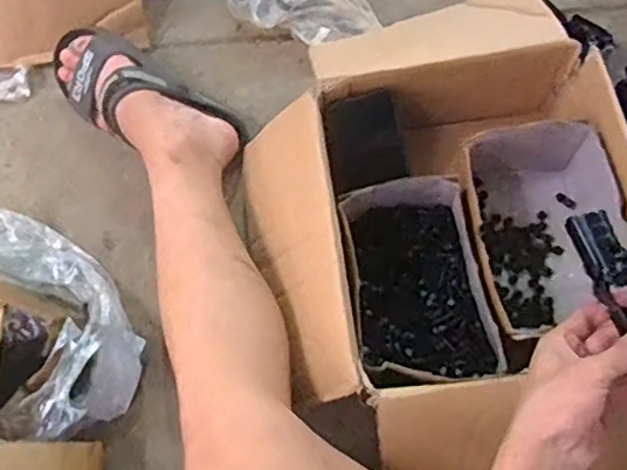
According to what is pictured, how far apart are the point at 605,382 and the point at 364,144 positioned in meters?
0.419

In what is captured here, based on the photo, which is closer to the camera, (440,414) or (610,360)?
(610,360)

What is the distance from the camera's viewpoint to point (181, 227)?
2.072ft

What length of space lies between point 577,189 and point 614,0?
29.4 centimetres

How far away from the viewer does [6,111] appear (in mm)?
822

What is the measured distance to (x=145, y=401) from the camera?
0.698m

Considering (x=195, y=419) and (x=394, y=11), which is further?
(x=394, y=11)

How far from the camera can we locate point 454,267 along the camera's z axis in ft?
2.269

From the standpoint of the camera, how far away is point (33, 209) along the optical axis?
785 mm

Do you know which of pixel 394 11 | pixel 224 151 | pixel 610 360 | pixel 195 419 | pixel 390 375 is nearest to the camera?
pixel 610 360

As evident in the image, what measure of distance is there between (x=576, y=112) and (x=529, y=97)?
0.170ft

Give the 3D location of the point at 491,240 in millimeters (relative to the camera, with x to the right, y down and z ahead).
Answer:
(197, 5, 732)

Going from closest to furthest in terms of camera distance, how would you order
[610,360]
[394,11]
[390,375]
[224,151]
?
[610,360] → [390,375] → [224,151] → [394,11]

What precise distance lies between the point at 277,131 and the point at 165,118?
0.122 metres

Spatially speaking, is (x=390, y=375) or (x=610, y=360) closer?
(x=610, y=360)

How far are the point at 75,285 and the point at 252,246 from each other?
0.204m

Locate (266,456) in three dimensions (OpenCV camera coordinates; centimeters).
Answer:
(-3.6, 16.6, 50.4)

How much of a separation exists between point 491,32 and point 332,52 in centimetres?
17.4

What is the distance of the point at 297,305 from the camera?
2.123 ft

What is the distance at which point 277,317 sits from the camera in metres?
0.647

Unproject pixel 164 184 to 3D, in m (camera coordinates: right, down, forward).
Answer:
(-0.153, -0.053, 0.671)

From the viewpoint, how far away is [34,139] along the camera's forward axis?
0.816 metres

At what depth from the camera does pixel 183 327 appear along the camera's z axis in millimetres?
575
